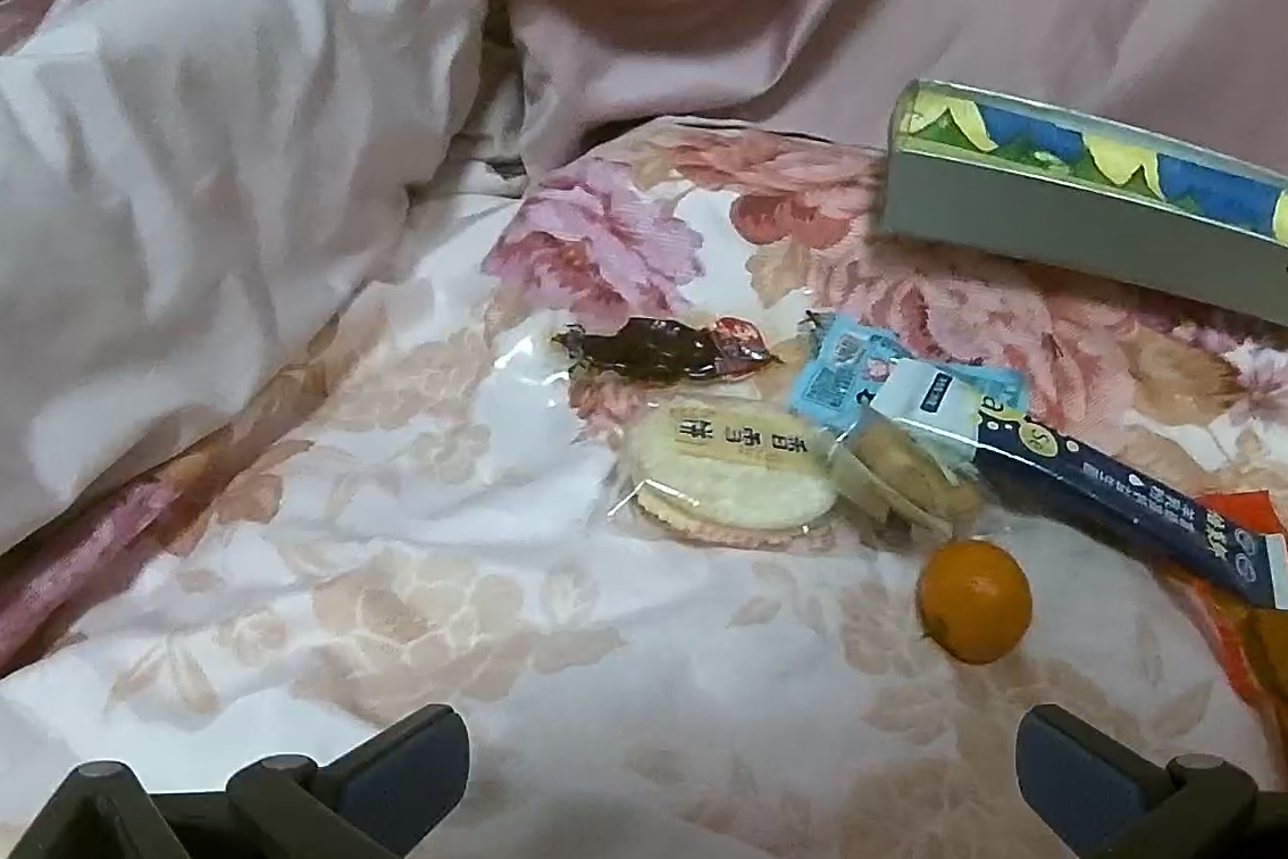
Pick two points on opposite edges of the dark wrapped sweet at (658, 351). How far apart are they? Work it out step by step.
True size ~ 8.5 cm
Edge pixels: (563, 351), (770, 351)
Size in the image = 770 - 563 = 207 px
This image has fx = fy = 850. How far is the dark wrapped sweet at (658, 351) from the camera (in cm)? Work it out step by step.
Distance = focal length * true size / size in the image = 850 * 8.5 / 207 = 34.9 cm
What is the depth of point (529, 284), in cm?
35.7
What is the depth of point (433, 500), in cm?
27.8
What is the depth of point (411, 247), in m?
0.394
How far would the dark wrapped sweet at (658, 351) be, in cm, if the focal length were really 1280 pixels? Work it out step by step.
Distance = focal length * true size / size in the image = 1280 * 8.5 / 207 = 52.6 cm
